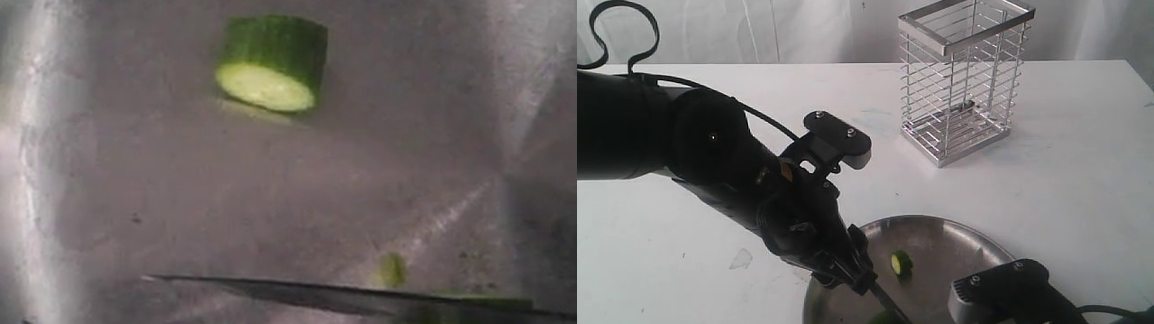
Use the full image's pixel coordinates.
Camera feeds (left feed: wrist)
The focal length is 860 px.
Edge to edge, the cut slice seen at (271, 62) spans 21 millimetres.
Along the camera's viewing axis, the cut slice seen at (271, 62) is 167 millimetres out.
